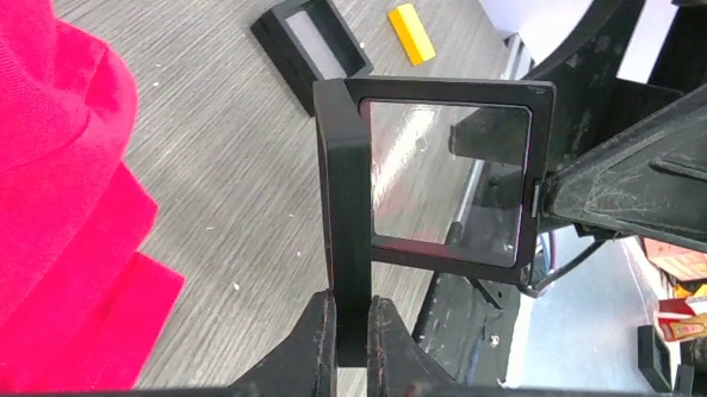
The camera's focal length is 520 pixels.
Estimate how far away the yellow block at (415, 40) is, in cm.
44.3
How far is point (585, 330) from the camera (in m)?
0.590
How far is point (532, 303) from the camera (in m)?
0.512
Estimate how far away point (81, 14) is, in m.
0.245
